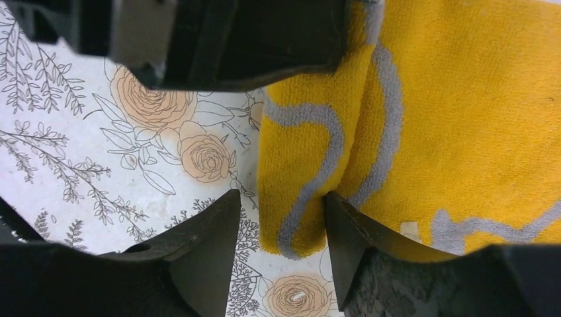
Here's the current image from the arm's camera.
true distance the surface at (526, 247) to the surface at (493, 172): 0.119 m
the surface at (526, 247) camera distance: 0.034 m
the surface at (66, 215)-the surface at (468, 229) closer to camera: the surface at (468, 229)
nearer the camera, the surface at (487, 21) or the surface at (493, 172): the surface at (487, 21)
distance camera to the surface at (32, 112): 0.144 m
